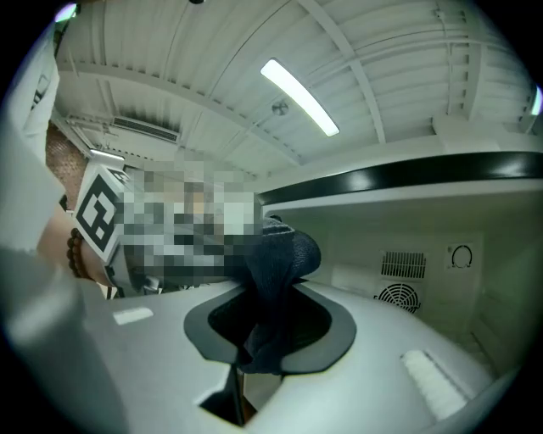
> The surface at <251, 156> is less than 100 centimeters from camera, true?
no
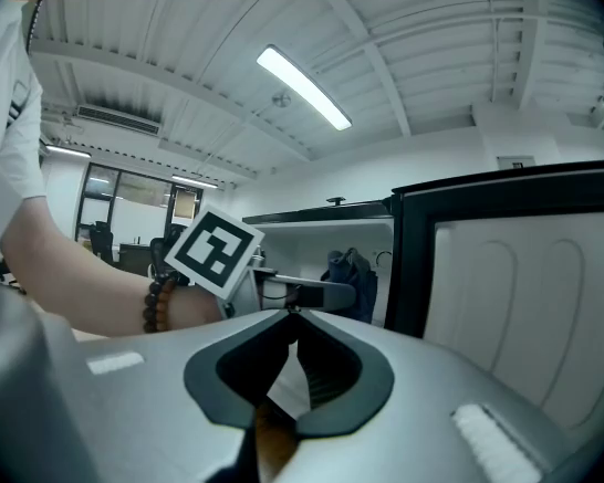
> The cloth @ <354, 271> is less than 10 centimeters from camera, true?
no
